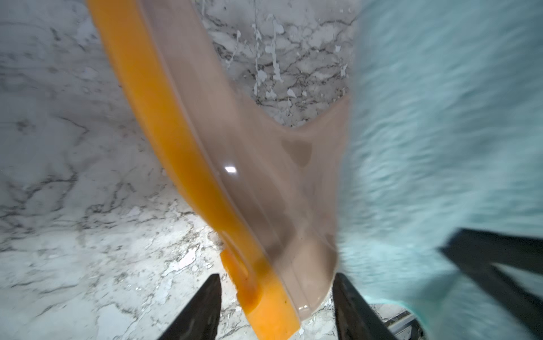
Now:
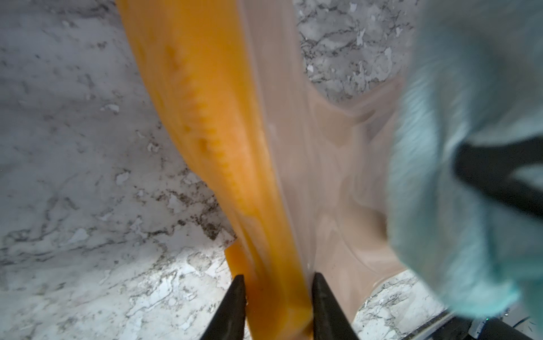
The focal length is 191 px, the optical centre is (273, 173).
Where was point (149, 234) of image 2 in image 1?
[182, 213]
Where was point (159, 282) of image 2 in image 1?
[186, 252]
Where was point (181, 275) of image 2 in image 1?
[203, 248]
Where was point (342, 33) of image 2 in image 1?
[329, 67]
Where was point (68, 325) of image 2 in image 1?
[121, 279]
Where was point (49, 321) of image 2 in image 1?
[109, 274]
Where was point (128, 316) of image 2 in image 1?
[162, 276]
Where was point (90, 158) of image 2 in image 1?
[146, 156]
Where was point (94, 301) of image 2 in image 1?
[140, 261]
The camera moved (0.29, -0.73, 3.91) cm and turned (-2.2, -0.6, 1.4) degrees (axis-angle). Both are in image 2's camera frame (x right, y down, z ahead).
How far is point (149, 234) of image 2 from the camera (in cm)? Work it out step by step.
Match in image 1: (182, 213)
Lens distortion: small
Without the rotation = (182, 213) rotated by (2.2, 0.6, -1.4) degrees = (186, 207)
Parallax in x = 186 - 149 = 37 px
Pixels from centre = 186 - 273 = -87 px
Depth = (focal length * move right - pixels from centre * move ahead) / parallax = (191 * 0.29 - (-87) * 3.91) / 37 = (55.39 - (-340.17)) / 37 = 395.56 / 37 = 10.7 cm
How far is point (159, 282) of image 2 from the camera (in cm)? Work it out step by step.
Match in image 1: (186, 252)
Lens distortion: small, but non-square pixels can throw off triangulation
Estimated depth: about 11.5 cm
